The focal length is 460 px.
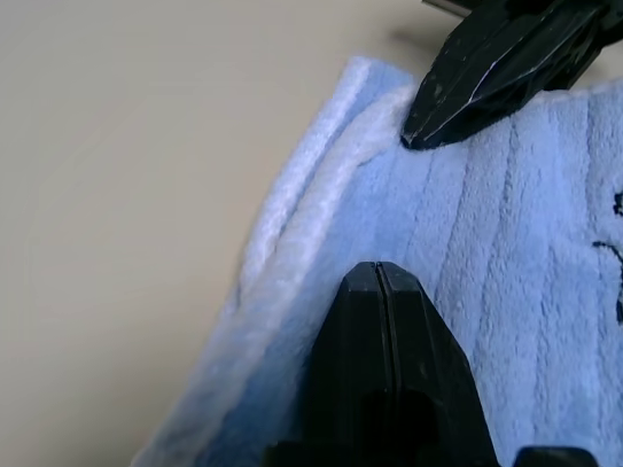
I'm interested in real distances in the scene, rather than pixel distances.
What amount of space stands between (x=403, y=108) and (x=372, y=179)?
1.30 inches

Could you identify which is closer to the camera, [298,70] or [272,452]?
[272,452]

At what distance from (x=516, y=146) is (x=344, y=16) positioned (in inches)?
5.63

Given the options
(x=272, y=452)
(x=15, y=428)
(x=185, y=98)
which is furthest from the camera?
(x=185, y=98)

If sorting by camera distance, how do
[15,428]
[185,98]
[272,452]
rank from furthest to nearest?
[185,98] > [15,428] > [272,452]

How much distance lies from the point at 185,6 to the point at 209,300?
7.34 inches

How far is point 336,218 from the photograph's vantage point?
12.8 cm

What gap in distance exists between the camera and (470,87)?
6.02 inches

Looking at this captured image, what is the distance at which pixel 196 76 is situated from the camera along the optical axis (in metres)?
0.21

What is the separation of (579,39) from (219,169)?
0.14 metres

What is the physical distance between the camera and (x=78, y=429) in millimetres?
123

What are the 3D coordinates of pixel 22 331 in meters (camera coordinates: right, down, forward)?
(-0.087, 0.029, 0.140)

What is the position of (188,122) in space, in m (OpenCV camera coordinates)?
(-0.052, -0.047, 0.195)

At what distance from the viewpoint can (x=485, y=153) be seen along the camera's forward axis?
0.14 meters

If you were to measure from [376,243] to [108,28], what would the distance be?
201mm

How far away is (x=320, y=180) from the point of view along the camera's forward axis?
13.4 cm

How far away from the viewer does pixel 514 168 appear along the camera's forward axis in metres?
0.13

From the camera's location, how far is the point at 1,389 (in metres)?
0.13

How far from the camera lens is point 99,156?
18.3 cm

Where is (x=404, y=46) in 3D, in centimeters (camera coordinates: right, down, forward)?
(4.7, -9.4, 22.5)

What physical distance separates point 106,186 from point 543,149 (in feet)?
0.51

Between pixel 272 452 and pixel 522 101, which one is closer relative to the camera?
pixel 272 452
